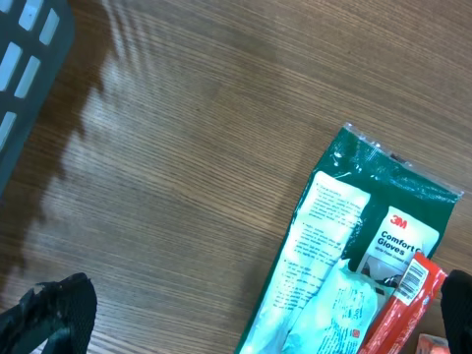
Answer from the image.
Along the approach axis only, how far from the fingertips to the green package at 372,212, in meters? 0.16
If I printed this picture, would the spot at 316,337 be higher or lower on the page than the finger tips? lower
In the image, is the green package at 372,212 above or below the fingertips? above
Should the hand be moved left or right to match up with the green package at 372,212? right
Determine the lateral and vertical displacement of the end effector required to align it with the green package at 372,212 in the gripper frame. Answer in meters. 0.08 to the right and 0.07 down
